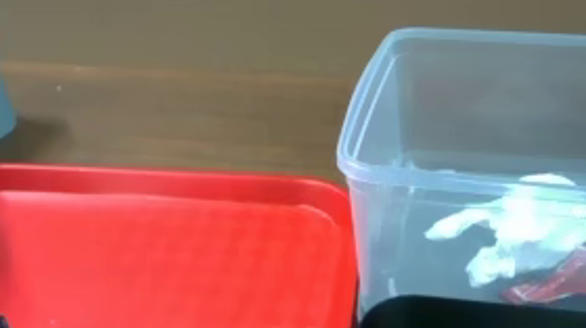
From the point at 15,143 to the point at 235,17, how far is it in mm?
219

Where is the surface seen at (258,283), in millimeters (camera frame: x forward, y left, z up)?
(389, 18, -66)

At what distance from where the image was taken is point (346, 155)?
0.996 ft

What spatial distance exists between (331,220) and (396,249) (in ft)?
0.397

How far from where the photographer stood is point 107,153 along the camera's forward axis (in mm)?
535

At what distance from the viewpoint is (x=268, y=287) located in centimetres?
38.7

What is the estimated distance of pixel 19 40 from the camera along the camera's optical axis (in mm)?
707

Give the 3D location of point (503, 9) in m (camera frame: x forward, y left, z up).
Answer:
(0.568, -0.183, 0.134)

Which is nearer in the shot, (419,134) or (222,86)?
(419,134)

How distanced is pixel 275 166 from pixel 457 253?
218 mm

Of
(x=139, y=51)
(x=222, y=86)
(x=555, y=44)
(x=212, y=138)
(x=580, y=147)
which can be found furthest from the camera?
(x=139, y=51)

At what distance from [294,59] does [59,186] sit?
9.97 inches

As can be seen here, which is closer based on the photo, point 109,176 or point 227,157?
point 109,176

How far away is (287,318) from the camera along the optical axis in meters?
0.366

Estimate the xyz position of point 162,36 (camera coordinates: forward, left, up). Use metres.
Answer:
(0.663, 0.126, 0.125)

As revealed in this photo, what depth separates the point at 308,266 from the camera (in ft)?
1.308

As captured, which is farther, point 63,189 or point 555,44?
point 63,189

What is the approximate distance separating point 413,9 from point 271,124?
0.541 feet

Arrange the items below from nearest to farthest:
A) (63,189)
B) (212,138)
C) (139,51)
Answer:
(63,189) < (212,138) < (139,51)

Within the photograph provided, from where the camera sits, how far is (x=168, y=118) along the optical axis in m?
0.577

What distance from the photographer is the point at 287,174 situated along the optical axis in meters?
0.488

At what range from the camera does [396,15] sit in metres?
0.593

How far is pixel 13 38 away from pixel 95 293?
1.357 feet
